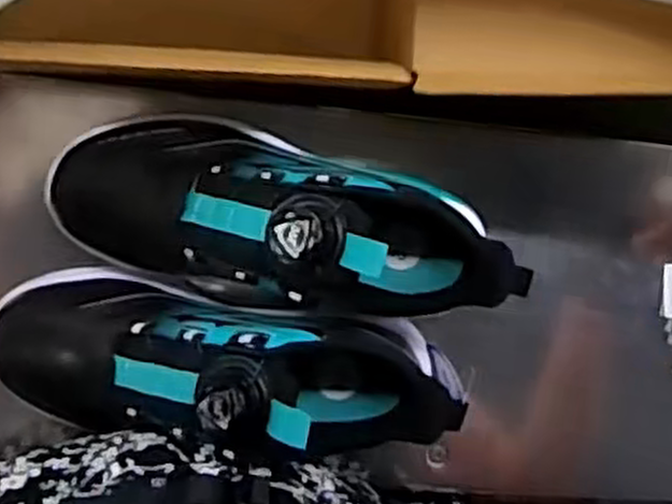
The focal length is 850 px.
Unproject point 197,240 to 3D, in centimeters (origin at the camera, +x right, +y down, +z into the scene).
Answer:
(-7.0, -0.6, 44.0)

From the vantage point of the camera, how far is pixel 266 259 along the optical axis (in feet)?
1.40

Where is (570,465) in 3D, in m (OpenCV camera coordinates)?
(0.205, 0.186, 0.728)

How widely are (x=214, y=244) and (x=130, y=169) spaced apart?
0.07 m

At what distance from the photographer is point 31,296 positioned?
1.591 feet

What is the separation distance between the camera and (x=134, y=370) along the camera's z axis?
0.45m

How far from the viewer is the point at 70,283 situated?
1.608ft

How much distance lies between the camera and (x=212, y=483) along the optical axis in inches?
15.46

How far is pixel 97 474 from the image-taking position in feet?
1.39

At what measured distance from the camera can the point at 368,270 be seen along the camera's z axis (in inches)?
15.61

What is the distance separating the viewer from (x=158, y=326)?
1.451 feet

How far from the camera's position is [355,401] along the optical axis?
493 mm

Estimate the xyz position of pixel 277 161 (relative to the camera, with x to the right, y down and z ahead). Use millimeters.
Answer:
(-31, -49, 460)

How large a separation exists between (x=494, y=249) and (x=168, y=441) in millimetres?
194
